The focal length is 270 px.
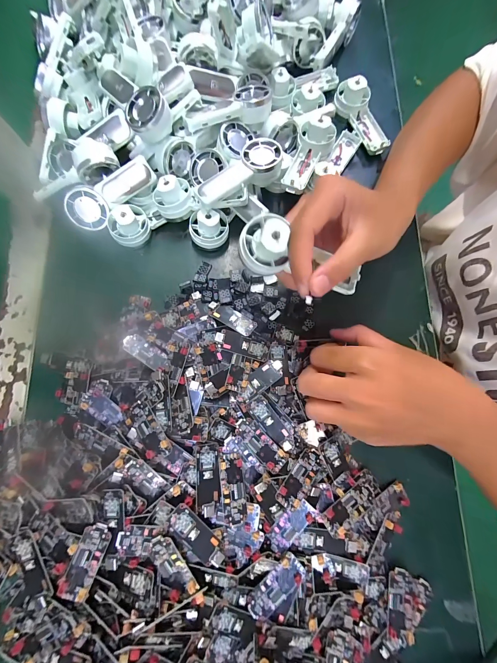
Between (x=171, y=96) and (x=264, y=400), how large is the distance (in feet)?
1.019

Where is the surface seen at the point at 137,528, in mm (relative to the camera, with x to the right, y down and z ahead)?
(-81, 143, 199)

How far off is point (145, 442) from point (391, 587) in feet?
0.777

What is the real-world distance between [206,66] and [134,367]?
1.069ft

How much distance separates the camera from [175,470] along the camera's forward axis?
223 mm

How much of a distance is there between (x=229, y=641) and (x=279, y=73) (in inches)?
20.92

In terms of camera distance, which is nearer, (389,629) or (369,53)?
(389,629)

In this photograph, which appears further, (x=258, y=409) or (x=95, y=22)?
(x=95, y=22)

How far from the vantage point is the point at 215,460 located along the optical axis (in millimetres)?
225

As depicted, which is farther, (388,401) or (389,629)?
(389,629)

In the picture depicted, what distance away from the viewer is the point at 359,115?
0.323 metres

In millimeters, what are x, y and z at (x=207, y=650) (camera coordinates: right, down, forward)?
(-30, 238, 203)

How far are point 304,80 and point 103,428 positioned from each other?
0.446m

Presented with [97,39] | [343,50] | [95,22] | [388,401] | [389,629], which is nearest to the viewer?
[388,401]

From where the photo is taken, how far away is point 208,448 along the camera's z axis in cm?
22.5

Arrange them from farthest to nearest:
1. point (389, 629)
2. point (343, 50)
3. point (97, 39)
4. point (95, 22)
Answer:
point (343, 50) > point (95, 22) > point (97, 39) > point (389, 629)

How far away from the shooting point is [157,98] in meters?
0.245

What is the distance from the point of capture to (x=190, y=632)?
20.6 centimetres

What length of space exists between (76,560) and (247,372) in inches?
7.15

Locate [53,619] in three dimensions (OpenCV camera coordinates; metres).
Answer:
(-0.138, 0.203, 0.193)

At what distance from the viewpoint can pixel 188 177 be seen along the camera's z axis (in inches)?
11.28

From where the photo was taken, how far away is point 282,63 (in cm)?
30.4

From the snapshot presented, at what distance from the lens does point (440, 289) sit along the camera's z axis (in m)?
0.302
